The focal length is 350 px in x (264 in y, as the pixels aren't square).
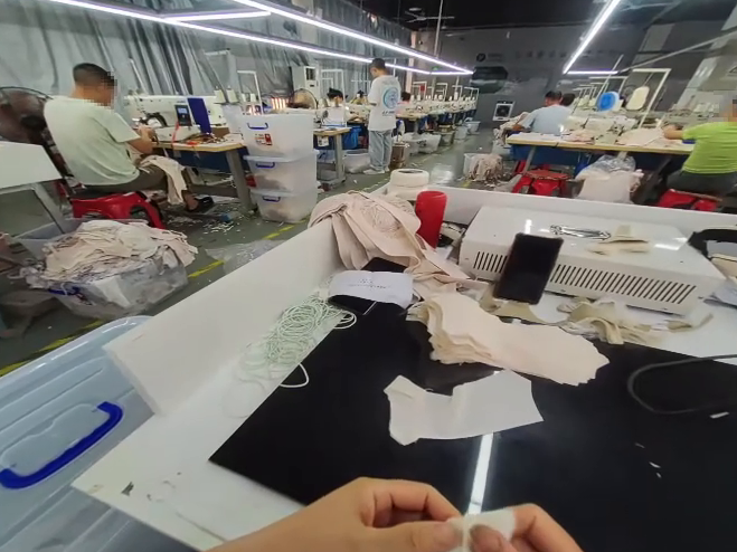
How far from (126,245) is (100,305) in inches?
14.49

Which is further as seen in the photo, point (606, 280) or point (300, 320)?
point (606, 280)

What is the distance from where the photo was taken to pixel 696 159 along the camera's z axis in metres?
2.55

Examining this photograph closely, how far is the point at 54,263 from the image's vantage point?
1.38 m

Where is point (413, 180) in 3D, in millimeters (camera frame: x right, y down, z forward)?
(105, -293, 804)

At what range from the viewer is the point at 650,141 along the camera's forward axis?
115.50 inches

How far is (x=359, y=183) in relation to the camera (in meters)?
4.06

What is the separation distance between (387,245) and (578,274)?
0.34m

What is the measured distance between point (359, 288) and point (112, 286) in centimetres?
135.2

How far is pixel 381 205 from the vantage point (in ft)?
2.18

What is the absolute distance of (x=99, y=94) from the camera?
1851 millimetres

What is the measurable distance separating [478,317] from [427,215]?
359 mm

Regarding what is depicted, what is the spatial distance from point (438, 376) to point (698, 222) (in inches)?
28.24

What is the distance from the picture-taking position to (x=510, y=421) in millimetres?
381

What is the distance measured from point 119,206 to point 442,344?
7.918 ft

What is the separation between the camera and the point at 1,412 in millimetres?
497

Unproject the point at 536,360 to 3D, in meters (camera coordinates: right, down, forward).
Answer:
(0.223, 0.150, 0.463)

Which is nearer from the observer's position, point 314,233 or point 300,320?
point 300,320

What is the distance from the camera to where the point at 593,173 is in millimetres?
2752

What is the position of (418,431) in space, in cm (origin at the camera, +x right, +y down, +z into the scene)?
(5.2, 21.5, 35.9)
